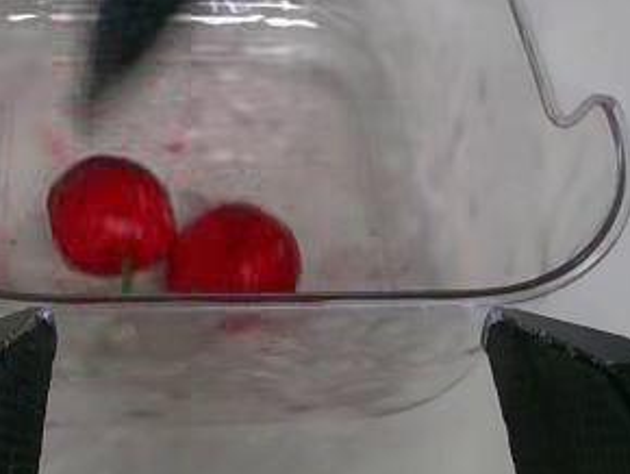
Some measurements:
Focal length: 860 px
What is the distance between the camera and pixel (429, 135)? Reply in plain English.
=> Looking through the camera, pixel (429, 135) is about 10.6 inches away.
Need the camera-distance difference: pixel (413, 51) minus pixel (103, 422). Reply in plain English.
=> Along the depth axis, pixel (413, 51) lies beyond pixel (103, 422) by 3.7 inches.
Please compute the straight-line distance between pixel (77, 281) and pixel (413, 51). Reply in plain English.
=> From pixel (77, 281) to pixel (413, 51) it is 5.4 inches.
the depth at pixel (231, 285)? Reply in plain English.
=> The range from the camera to pixel (231, 285) is 8.5 inches.
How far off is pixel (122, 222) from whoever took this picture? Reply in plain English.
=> Pixel (122, 222) sits 8.6 inches from the camera.
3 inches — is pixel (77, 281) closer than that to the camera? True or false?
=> false
